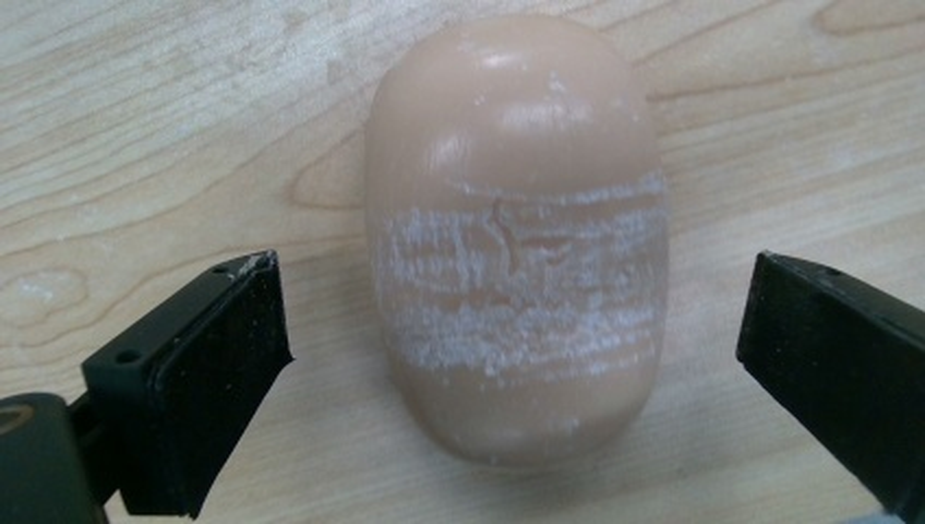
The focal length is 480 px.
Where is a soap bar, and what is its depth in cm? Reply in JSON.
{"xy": [518, 212], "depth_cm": 6.9}
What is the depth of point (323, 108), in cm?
10.1
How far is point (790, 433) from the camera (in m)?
0.121
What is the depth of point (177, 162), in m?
0.104
